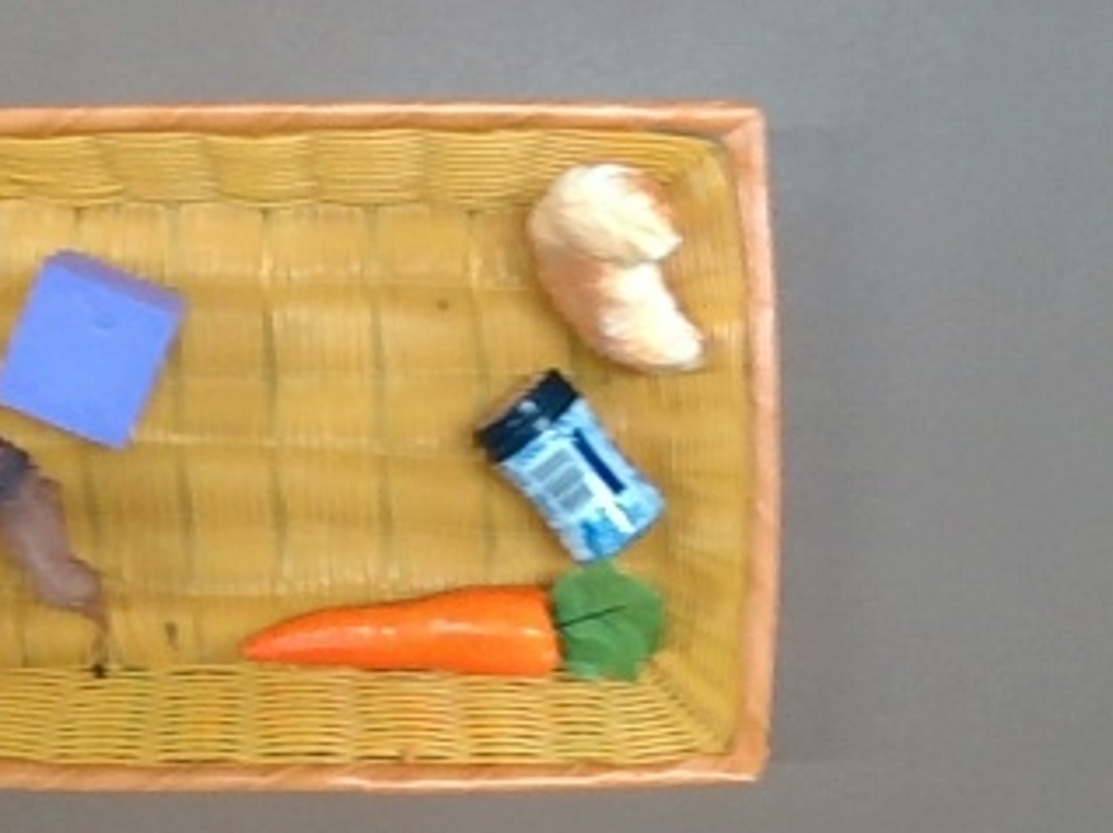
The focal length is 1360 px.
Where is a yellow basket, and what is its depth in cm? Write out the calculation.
Pixel: (341, 239)
Edge pixels: (283, 106), (288, 788)
Apparent span = √((288 - 283)² + (788 - 106)²) = 682 px
Physical span ≈ 28.3 cm
Distance = focal length · physical span / apparent span = 1360 · 28.3 / 682 = 56.4 cm
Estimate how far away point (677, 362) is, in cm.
55.8
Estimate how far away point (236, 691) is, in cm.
62.0
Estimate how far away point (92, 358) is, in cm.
55.6
